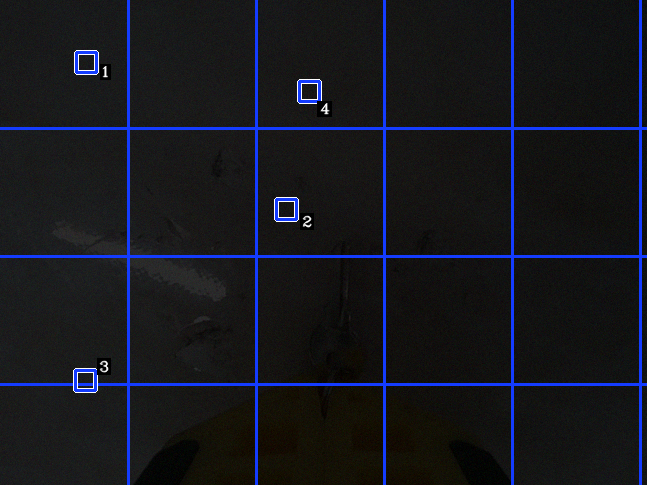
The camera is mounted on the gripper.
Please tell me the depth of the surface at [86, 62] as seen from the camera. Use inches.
3.1
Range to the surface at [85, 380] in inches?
3.7
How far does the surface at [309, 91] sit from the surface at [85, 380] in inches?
3.3
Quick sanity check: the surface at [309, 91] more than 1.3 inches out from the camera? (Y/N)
Y
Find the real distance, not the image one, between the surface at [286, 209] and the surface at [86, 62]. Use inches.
2.0
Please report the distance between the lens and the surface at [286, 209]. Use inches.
3.3
